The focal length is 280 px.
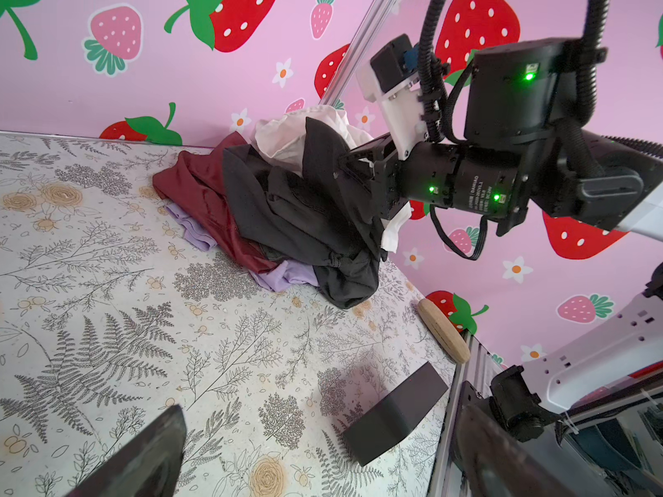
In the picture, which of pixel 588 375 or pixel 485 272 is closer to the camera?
pixel 588 375

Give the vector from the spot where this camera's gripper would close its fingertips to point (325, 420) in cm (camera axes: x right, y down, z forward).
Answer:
(-0.5, 16.1, 27.2)

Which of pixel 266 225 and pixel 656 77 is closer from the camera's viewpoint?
pixel 266 225

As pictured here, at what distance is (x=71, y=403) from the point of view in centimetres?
23.4

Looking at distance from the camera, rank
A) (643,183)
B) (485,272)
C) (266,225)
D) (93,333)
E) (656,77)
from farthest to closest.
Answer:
(485,272)
(656,77)
(266,225)
(93,333)
(643,183)

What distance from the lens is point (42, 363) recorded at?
239mm

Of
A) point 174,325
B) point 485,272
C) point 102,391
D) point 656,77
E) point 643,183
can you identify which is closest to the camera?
point 643,183

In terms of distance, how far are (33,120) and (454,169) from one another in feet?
1.789

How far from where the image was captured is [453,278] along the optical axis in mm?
778

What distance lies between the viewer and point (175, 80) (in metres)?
0.486

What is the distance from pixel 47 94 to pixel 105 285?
27.2cm

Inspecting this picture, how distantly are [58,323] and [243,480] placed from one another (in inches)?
9.25

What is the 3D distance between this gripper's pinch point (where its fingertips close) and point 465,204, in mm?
218

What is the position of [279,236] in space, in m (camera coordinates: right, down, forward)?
(-0.079, -0.015, 0.413)

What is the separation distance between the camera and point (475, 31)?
63.6 centimetres

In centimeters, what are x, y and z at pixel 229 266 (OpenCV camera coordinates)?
(-16.1, 2.8, 43.5)

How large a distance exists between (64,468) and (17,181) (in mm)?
320

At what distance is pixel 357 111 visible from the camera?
31.85 inches

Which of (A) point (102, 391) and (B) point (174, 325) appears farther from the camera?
(B) point (174, 325)

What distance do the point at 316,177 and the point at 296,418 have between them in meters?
0.297

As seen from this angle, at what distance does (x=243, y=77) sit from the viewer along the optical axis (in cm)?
58.0

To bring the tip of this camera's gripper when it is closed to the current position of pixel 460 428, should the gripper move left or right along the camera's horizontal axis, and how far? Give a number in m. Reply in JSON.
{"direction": "right", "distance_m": 0.046}

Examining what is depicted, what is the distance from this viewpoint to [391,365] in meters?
0.510

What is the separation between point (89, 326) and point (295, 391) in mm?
244

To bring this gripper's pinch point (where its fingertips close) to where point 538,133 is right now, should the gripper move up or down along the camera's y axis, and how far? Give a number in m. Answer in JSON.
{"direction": "up", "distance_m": 0.127}

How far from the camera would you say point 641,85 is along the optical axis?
53.7 centimetres

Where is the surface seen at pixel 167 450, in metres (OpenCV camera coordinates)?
(-0.049, 0.056, 0.080)
